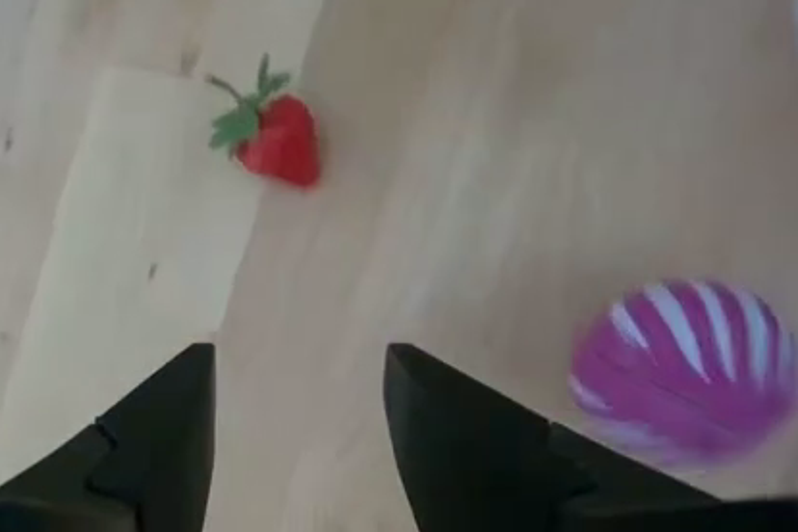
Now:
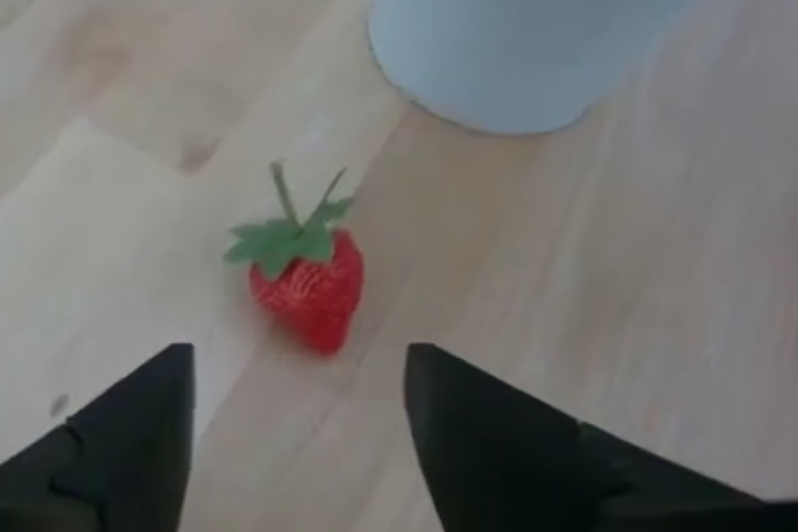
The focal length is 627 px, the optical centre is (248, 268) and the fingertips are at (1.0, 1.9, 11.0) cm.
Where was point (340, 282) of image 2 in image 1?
[289, 139]
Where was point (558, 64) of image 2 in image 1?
out of view
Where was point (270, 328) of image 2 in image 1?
[265, 180]
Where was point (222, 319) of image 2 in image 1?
[232, 184]
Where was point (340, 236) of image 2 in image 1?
[285, 101]
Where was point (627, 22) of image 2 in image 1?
out of view
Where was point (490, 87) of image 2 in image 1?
out of view
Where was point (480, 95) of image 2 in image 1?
out of view
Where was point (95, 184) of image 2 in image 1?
[128, 112]
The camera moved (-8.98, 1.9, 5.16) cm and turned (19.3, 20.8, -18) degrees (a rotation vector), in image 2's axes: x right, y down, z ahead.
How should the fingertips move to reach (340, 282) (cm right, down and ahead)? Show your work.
In image 1: (289, 139)
Lens distortion: small
Corrected for the turn = (289, 139) rotated by (-19.3, -20.8, 18) degrees = (64, 333)
Parallax in x = 64 - 340 = -276 px
Pixels from centre = 64 - 248 = -184 px
Depth = (focal length · move right - pixels from centre · move ahead) / parallax = (627 · (-8.98) - (-184) · 5.16) / (-276) = (-5630.46 - (-949.44)) / (-276) = -4681.02 / (-276) = 17.0 cm
Right of the camera = (x - centre x) · depth / focal length = (340 - 248) · 17.0 / 627 = 2.5 cm
Down from the camera = (y - centre y) · depth / focal length = (282 - 268) · 17.0 / 627 = 0.4 cm
Offset = (right, down, depth) - fingertips = (2.5, 0.4, 17.0) - (1.0, 1.9, 11.0) = (1.5, -1.5, 6.0) cm
Between the fingers? no
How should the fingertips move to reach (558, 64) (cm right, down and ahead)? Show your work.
In image 1: out of view, so can't triangulate
Depth by eye ≈ 19.2 cm
Right of the camera = (x - centre x) · depth / focal length = (558 - 248) · 19.2 / 627 = 9.5 cm
Down from the camera = (y - centre y) · depth / focal length = (64 - 268) · 19.2 / 627 = -6.2 cm
Offset = (right, down, depth) - fingertips = (9.5, -6.2, 19.2) - (1.0, 1.9, 11.0) = (8.5, -8.1, 8.2) cm
Between the fingers? no
